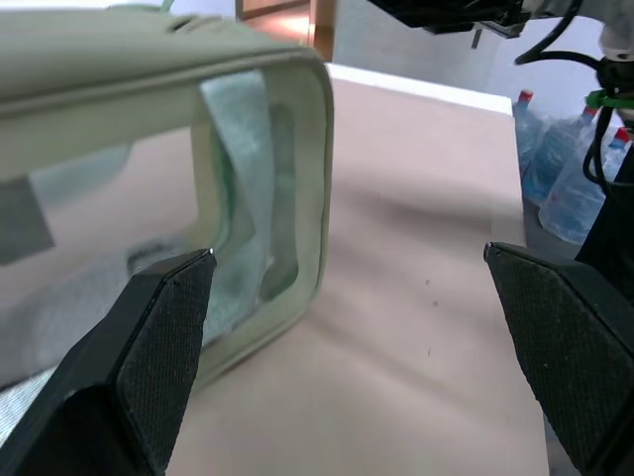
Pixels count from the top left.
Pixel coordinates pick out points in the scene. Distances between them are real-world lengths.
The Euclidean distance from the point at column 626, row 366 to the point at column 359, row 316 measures 7.4 in.
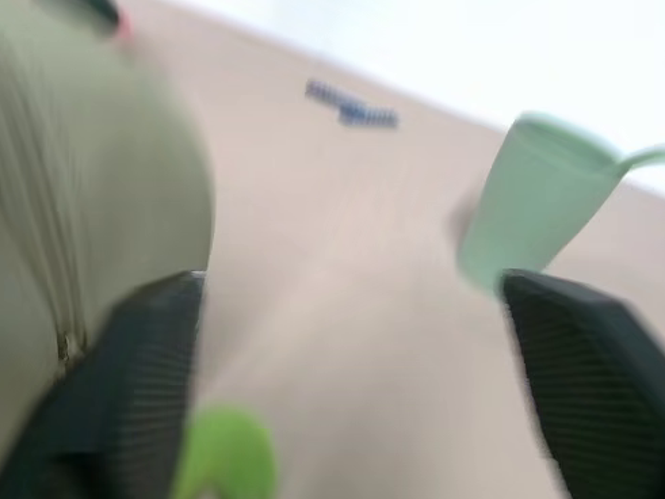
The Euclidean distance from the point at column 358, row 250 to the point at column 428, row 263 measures 1.9 in.
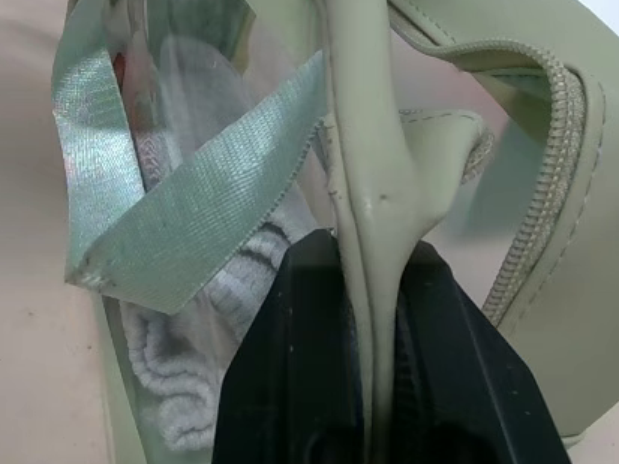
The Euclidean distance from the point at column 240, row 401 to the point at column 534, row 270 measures 2.0 in.
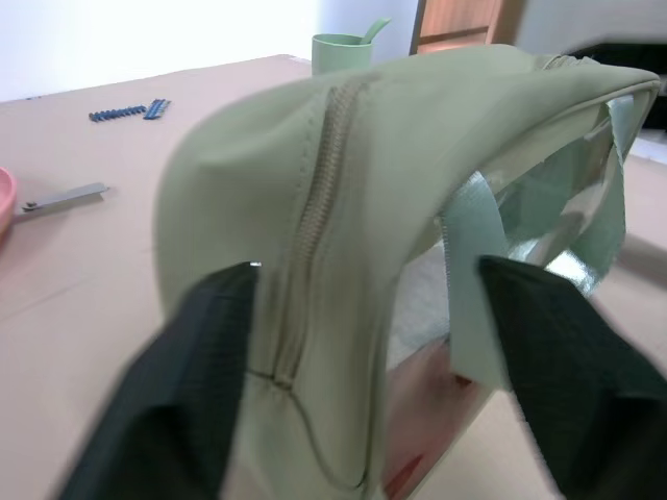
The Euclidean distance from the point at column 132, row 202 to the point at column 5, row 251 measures 3.8 in.
